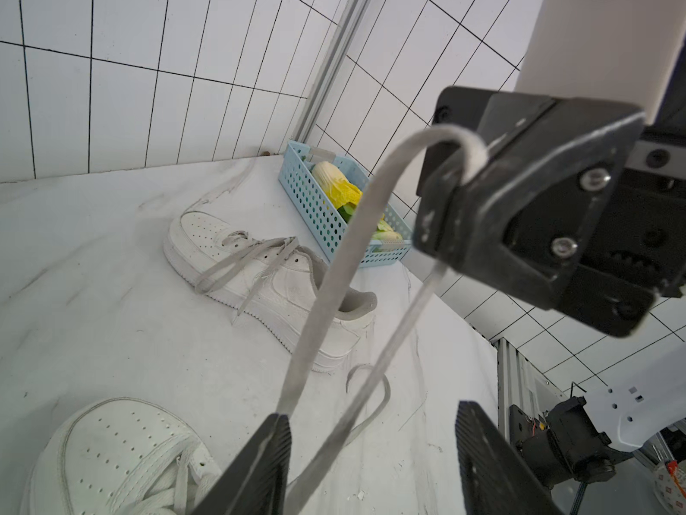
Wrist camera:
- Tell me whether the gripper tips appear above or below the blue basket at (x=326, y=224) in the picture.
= Below
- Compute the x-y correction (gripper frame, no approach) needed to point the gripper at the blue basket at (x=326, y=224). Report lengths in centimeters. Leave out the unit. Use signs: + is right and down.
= (-5.3, 9.9)
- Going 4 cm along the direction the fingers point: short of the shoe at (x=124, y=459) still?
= Yes
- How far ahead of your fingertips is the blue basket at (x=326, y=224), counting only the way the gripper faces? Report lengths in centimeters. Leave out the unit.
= 43.0
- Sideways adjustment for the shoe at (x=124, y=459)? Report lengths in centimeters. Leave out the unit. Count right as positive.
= -15.5
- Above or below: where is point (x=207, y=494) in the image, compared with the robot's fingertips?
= Below
